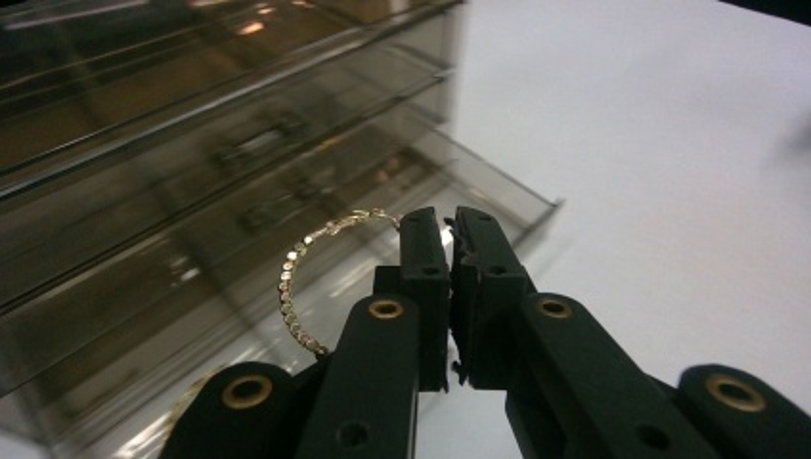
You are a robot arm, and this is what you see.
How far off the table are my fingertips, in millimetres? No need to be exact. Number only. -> 90
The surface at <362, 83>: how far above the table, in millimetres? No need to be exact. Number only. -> 85
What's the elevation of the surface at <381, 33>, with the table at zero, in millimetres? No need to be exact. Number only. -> 102
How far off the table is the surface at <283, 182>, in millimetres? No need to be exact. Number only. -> 60
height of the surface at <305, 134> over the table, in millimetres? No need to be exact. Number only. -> 76
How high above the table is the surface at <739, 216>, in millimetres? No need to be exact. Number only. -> 0
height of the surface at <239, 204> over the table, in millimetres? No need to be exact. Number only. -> 61
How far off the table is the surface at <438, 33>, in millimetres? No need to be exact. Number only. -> 92
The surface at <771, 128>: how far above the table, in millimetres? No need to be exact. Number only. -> 0
